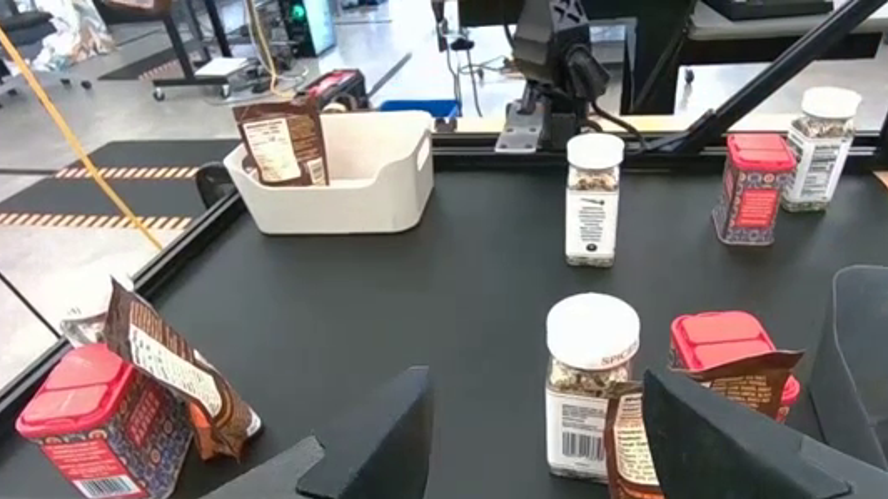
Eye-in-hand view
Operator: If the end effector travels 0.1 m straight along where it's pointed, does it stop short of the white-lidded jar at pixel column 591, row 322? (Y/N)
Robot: Y
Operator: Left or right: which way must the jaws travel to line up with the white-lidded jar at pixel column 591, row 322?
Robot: right
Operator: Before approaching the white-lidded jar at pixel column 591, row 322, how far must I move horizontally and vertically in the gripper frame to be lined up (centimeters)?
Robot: right by 4.1 cm, down by 4.3 cm
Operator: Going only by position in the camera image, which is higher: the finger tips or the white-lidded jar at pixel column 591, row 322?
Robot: the white-lidded jar at pixel column 591, row 322
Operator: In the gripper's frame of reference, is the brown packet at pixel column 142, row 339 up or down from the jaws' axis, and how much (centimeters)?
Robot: down by 6.4 cm
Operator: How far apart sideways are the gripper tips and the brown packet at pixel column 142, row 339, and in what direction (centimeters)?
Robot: left by 20.3 cm
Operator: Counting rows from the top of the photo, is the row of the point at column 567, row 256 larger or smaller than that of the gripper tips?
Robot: smaller
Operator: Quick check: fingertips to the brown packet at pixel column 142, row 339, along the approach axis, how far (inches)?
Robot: 7.0 in
